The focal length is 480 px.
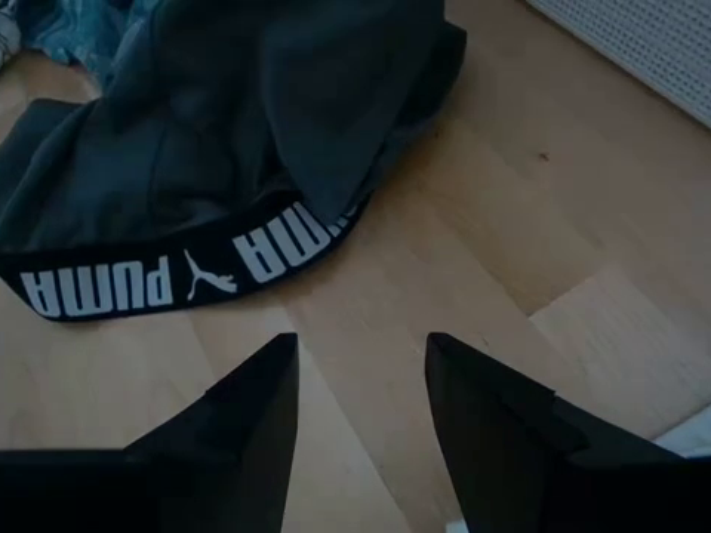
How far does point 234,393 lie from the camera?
0.072 meters

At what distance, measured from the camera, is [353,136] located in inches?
8.58

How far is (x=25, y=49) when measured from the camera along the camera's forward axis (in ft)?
1.159

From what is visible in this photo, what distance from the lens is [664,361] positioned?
19.3 cm

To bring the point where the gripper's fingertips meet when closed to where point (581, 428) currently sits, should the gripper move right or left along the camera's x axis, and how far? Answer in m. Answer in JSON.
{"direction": "right", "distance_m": 0.027}

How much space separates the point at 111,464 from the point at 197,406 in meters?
0.036

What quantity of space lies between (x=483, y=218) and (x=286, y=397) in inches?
6.76

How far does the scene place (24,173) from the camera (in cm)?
23.0

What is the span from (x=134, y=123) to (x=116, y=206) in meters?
0.042

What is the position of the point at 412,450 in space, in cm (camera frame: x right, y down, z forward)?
(2.2, 7.3, 19.2)

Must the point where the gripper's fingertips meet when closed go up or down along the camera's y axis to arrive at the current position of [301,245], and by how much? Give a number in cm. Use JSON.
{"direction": "up", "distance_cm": 2.9}

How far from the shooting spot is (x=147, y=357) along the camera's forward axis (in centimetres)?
22.7

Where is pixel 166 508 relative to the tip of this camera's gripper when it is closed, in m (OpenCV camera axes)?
(-0.017, -0.001, -0.074)

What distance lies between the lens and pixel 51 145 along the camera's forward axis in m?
0.228

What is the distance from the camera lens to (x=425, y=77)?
24.1cm

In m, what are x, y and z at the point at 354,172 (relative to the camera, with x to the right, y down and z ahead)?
(-0.001, -0.043, 0.219)

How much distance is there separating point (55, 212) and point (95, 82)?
139 mm

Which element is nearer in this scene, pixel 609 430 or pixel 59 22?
pixel 609 430

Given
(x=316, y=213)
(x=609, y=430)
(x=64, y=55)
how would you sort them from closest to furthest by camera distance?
1. (x=609, y=430)
2. (x=316, y=213)
3. (x=64, y=55)

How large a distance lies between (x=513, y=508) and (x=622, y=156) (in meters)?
0.211

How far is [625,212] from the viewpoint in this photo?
8.71 inches

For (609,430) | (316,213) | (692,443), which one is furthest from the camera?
(316,213)

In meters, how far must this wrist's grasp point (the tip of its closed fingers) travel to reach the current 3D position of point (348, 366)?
0.104

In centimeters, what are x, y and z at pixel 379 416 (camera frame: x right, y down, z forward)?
(1.0, 6.2, 20.0)

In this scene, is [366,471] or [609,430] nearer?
[609,430]

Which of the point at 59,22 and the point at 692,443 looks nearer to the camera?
the point at 692,443

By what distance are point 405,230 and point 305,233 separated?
4.8cm
